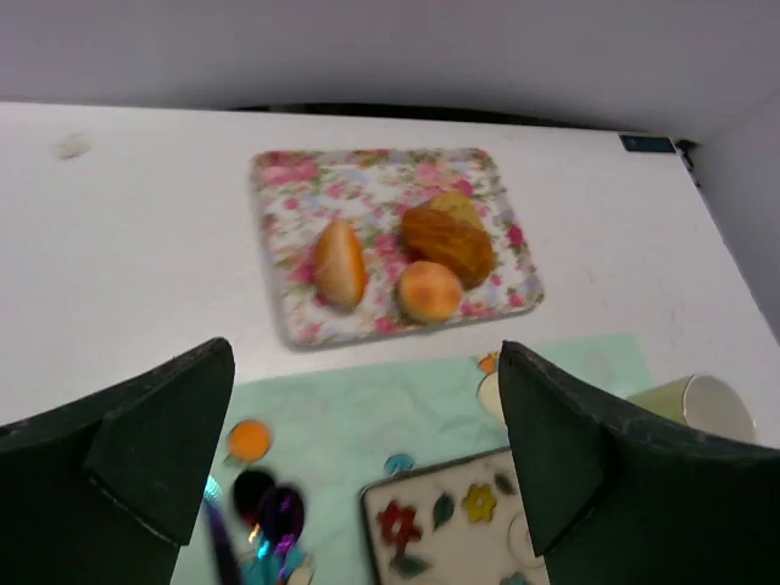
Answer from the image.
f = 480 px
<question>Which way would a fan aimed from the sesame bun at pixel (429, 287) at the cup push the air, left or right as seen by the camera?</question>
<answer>right</answer>
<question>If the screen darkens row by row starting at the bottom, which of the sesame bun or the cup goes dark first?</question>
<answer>the cup</answer>
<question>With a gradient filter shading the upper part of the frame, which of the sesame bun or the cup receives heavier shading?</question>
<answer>the sesame bun</answer>
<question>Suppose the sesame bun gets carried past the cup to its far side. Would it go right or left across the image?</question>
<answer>right</answer>
